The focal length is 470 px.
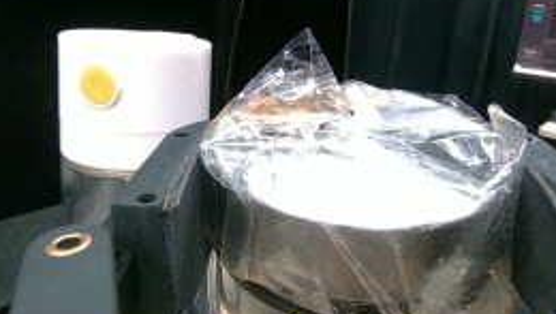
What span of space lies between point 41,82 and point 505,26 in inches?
65.77

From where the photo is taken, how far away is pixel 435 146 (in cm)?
6.9

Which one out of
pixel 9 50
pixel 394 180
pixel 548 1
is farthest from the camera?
pixel 548 1

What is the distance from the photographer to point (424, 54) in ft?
5.452

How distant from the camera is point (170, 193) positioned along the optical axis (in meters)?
0.071

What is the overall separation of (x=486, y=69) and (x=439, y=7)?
0.388 metres

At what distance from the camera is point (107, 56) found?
0.165 metres

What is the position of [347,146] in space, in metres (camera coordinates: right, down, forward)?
(0.010, -0.002, 0.068)

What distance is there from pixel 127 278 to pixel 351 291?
0.106 ft

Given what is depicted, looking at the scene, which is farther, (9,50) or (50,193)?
(50,193)

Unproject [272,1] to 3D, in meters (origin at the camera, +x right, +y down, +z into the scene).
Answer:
(-0.015, -0.483, 1.408)

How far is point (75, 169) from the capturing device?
184mm

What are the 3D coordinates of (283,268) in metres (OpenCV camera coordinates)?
(0.001, 0.014, 0.062)

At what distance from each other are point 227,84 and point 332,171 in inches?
57.37

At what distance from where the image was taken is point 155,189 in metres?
0.072

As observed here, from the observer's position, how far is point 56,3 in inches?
42.90

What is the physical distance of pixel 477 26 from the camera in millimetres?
1862

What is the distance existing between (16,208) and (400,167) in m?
1.304

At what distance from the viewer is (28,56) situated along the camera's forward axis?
1087 millimetres

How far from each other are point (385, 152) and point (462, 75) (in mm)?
2055

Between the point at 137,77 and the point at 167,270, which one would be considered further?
the point at 137,77

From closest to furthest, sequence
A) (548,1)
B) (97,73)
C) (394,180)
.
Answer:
(394,180)
(97,73)
(548,1)

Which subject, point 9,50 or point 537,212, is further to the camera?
point 9,50
